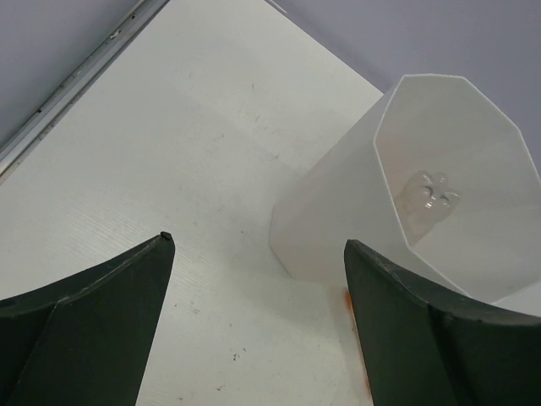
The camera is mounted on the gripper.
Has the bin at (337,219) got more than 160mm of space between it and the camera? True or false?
true

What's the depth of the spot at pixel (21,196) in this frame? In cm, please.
about 40.1cm

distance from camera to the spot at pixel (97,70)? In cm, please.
about 48.8cm

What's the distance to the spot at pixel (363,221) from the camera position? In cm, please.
about 28.0cm

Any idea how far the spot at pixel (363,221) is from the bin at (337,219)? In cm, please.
about 3.9cm

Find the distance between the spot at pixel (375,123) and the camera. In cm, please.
about 26.6cm

